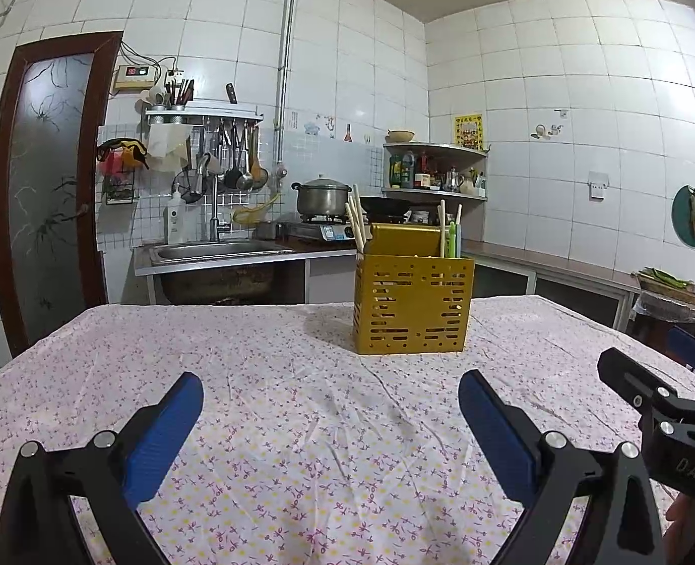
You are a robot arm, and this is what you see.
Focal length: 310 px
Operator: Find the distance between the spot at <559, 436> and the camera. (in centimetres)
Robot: 6.3
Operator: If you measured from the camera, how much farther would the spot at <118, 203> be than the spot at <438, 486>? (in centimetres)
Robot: 77.6
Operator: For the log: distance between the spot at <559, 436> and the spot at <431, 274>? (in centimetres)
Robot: 32.4
